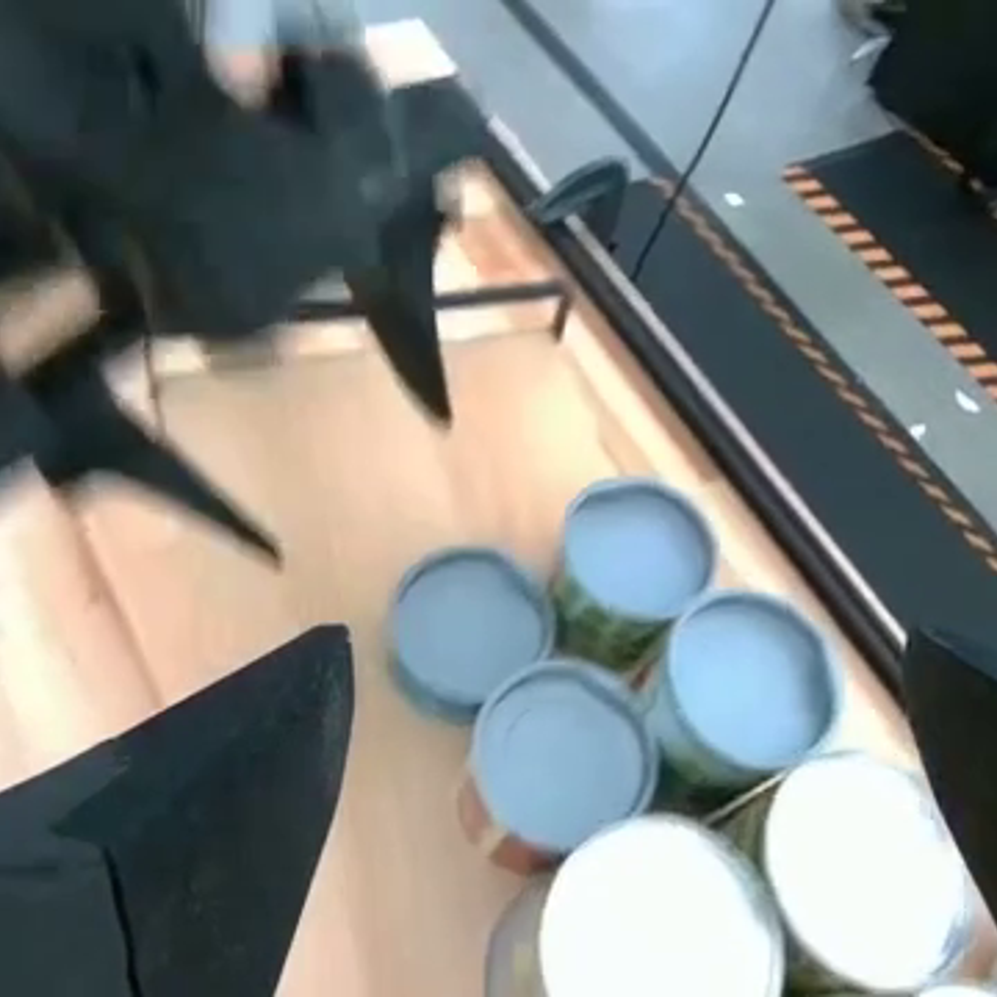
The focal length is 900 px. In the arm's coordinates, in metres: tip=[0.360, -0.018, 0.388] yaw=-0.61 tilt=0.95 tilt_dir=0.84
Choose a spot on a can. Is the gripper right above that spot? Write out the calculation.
Can: pixel (649, 923)
Spot straight below the gripper: (467, 940)
Offset right in the picture: about 0.042 m
Offset up in the picture: about -0.006 m
Picture right, in the arm's axes = (cos(yaw), sin(yaw)) = (cos(-0.61), sin(-0.61)) = (0.820, -0.573)
Picture up, in the arm's axes = (-sin(yaw), cos(yaw)) = (0.573, 0.820)
Move = offset right * picture right + offset up * picture up = 0.042 * (0.820, -0.573) + (-0.006) * (0.573, 0.820) = (0.031, -0.029) m
Target = tip + move = (0.360, -0.018) + (0.031, -0.029) = (0.391, -0.047) m
Length of the move = sqrt(0.031^2 + (-0.029)^2) = 0.042 m
Lined up (within 0.02 m)? 0.042 >= 0.02, so no
